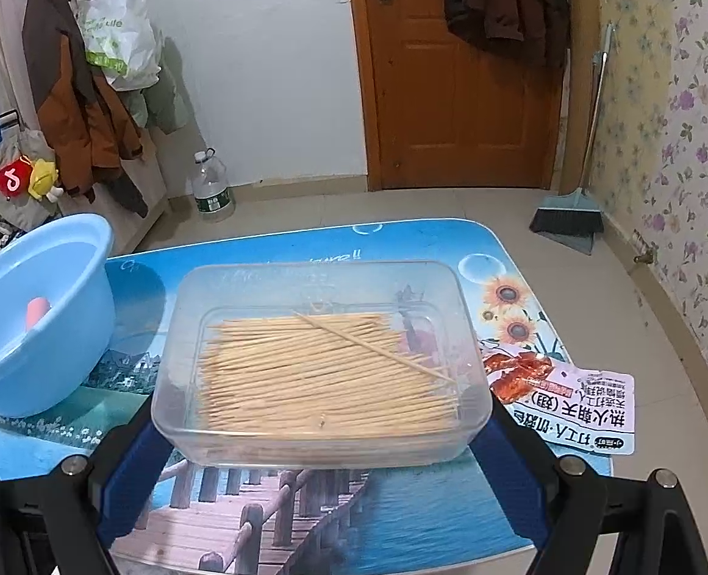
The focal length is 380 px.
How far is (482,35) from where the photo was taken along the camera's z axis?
1.134 m

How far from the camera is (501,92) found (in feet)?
4.426

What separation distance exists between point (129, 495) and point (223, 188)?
165.7 cm

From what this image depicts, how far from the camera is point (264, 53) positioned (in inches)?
50.10

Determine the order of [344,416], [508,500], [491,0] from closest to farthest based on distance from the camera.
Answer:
[508,500] < [344,416] < [491,0]

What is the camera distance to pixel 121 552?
6.20 inches

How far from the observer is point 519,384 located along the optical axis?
24.1cm

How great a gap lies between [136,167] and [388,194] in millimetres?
1131

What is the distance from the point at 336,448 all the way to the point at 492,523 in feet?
0.485

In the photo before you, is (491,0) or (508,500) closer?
(508,500)

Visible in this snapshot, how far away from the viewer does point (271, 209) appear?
163.9 centimetres

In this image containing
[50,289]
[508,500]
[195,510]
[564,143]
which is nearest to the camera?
[508,500]

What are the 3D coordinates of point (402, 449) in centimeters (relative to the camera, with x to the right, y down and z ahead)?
(1.5, 4.7, 10.1)

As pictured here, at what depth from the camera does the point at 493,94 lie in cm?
135.9

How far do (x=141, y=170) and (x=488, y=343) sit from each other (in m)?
1.603

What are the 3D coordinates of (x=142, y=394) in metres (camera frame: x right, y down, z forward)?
(-0.172, 0.089, 0.262)

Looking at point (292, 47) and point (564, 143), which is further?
point (564, 143)

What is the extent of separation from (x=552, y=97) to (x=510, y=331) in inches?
61.16

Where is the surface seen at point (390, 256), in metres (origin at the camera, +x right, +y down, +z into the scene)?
(0.038, -0.033, 0.389)

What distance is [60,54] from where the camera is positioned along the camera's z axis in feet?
2.071

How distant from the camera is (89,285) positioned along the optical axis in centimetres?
23.7

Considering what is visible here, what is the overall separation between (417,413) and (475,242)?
1.079 ft

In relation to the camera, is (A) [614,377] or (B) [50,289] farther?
(B) [50,289]
